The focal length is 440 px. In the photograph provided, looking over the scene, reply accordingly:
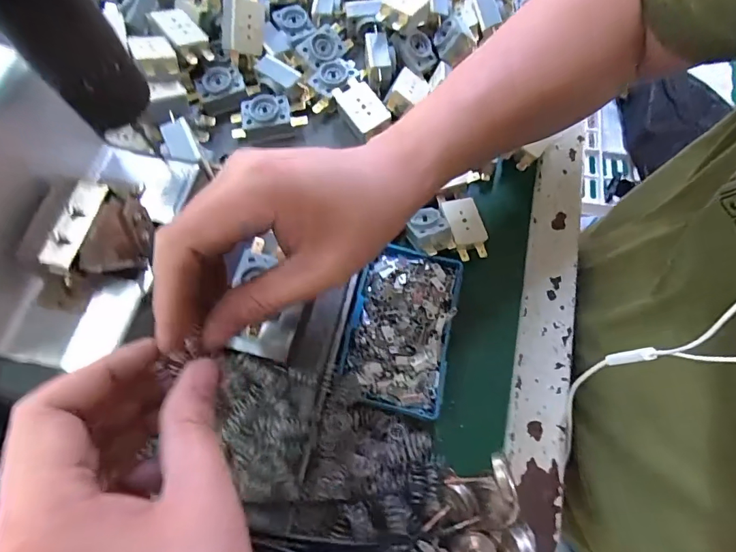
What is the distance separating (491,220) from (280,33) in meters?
0.228

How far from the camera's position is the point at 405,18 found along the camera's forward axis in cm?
33.2

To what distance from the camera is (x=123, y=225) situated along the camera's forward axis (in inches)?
8.50

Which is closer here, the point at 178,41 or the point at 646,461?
the point at 646,461

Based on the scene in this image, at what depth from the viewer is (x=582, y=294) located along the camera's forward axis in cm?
34.3

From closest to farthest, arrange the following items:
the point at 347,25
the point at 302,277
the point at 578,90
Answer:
the point at 302,277
the point at 578,90
the point at 347,25

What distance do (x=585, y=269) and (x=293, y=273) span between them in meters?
0.267

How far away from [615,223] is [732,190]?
0.153 m

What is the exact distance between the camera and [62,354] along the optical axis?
20.8 cm

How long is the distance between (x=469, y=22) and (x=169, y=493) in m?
0.403

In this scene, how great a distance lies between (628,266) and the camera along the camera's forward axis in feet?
1.026

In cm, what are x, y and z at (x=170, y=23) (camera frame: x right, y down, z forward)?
(-14.9, -19.0, 32.9)

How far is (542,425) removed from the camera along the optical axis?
29.9cm

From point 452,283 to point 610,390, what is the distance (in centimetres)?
12.5

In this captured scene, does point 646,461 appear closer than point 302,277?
No

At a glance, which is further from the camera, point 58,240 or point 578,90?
point 578,90

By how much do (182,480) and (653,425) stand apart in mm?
263

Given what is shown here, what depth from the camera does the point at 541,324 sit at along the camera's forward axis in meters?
0.325

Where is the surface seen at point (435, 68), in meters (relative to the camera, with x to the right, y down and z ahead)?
(0.057, -0.174, 0.365)

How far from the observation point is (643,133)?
23.09 inches

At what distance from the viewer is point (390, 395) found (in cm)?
28.8

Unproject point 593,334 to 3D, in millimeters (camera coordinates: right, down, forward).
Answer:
(163, 43, 316)

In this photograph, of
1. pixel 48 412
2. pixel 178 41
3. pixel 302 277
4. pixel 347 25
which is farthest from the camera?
pixel 347 25
